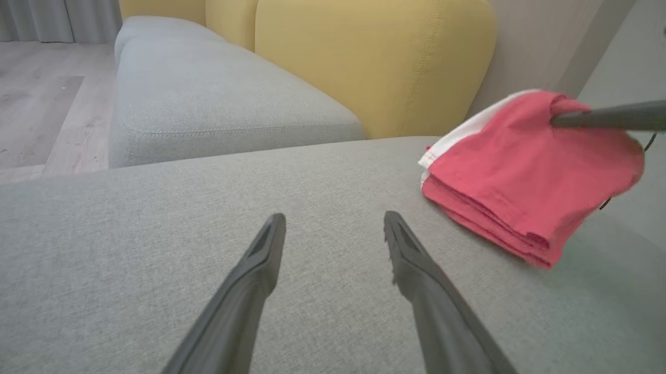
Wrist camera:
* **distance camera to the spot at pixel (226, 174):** 283 millimeters
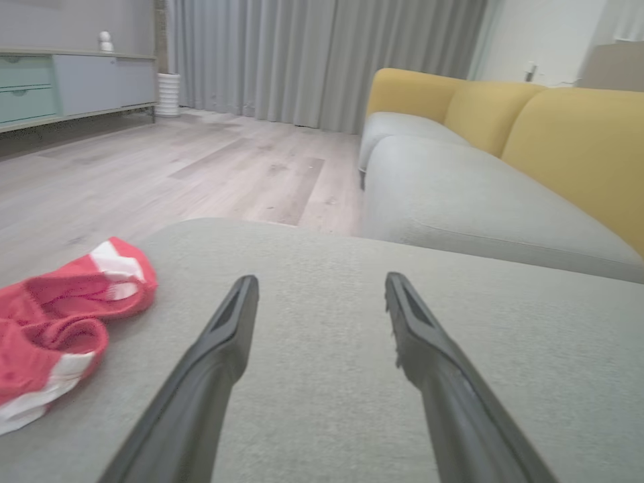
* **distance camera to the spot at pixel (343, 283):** 355 millimeters
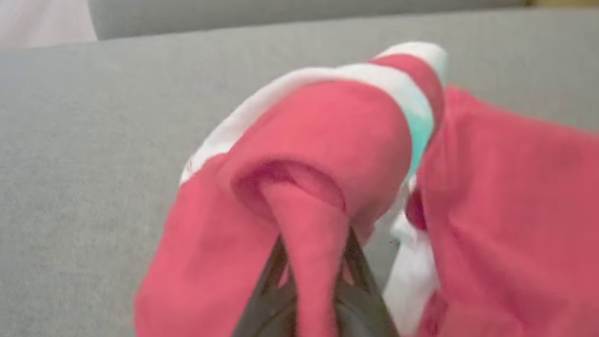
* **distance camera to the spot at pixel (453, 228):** 183 millimeters
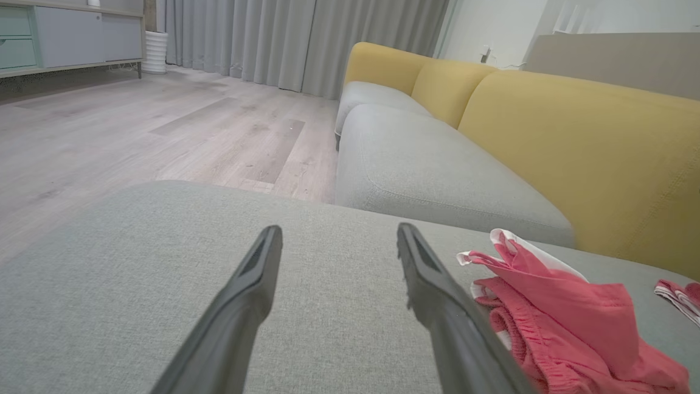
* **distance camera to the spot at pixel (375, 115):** 1307 millimeters
